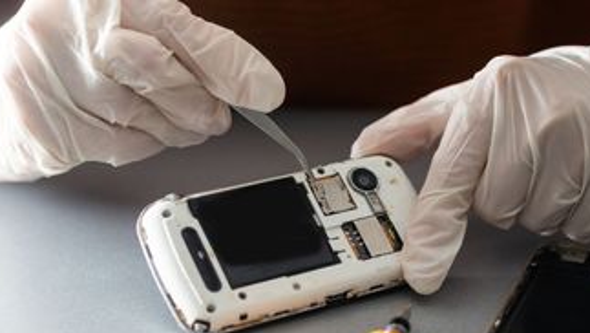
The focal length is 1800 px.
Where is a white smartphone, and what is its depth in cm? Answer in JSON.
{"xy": [280, 244], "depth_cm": 65.6}
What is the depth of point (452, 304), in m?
0.662
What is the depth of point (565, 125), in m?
0.658
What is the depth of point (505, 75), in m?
0.668
